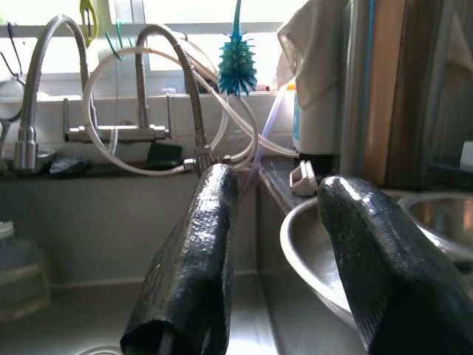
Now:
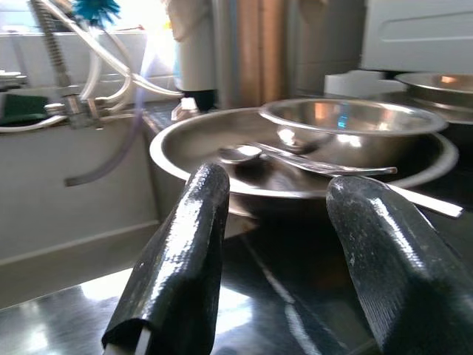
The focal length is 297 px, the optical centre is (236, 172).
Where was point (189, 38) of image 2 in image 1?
[314, 106]
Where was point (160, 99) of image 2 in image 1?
[277, 155]
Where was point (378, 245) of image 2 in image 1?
on the gripper
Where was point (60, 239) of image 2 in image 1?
hidden
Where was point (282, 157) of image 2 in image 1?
hidden
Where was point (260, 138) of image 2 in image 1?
hidden
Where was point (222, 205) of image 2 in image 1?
on the gripper
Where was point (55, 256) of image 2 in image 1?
hidden
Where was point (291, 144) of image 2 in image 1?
hidden
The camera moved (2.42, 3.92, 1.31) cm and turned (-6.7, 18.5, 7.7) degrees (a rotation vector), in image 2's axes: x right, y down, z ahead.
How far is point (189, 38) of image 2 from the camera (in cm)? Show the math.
Same point in image 1: (314, 106)
Lens distortion: small
Corrected for the turn = (314, 106) rotated by (6.7, -18.5, -7.7) degrees = (206, 67)
Shift in y = 67 − 38 = 29 px
Pixels from centre = 67 − 172 = -105 px
Depth = (focal length × move down − pixels from centre × move ahead) ÷ shift = (297 × 3.92 − (-105) × 1.31) ÷ 29 = (1164.24 − (-137.55)) ÷ 29 = 1301.79 ÷ 29 = 44.9 cm
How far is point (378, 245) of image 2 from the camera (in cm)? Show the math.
Same point in image 1: it moves with the camera, so can't triangulate
Depth by eye ≈ 6.7 cm
